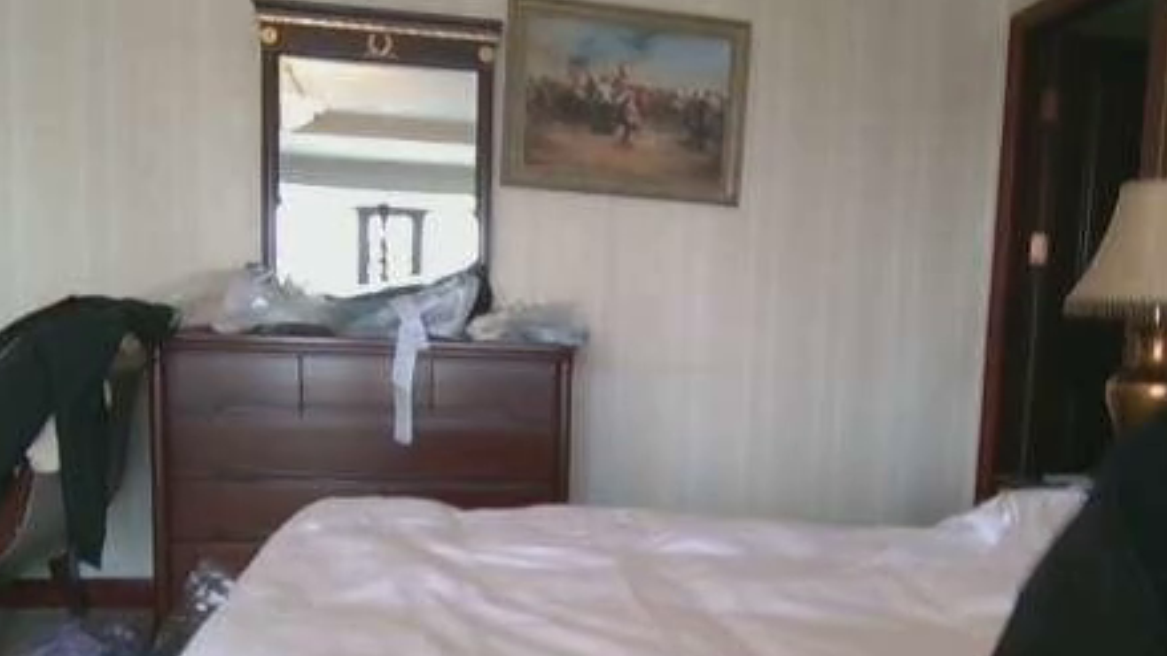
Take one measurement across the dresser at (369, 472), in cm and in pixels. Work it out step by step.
Actual size ≈ 114.2 cm
Edge pixels: (155, 472), (567, 472)
Apparent size = 567 - 155 = 412 px
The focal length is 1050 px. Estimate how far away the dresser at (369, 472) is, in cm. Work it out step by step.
Distance = focal length · actual size / apparent size = 1050 · 114.2 / 412 = 291.0 cm
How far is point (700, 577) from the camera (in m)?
1.254
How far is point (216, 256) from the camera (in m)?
3.256
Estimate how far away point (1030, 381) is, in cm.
371.0
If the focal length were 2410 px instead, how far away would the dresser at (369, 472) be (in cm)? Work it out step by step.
Distance = focal length · actual size / apparent size = 2410 · 114.2 / 412 = 668.0 cm
